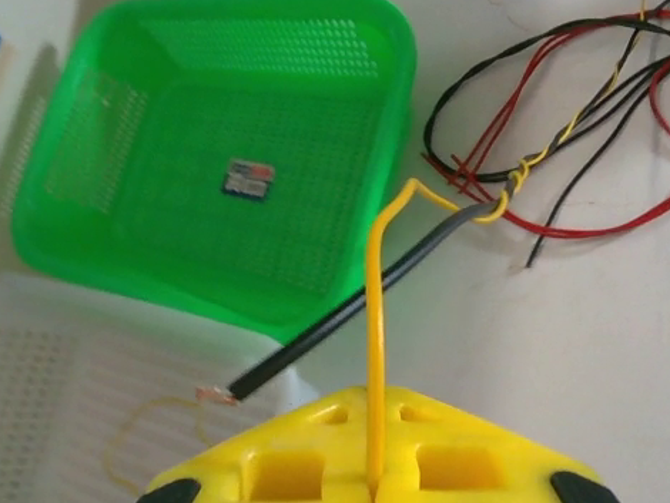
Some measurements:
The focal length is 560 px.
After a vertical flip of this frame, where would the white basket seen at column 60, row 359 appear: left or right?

left

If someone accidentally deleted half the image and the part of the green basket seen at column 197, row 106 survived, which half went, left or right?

right

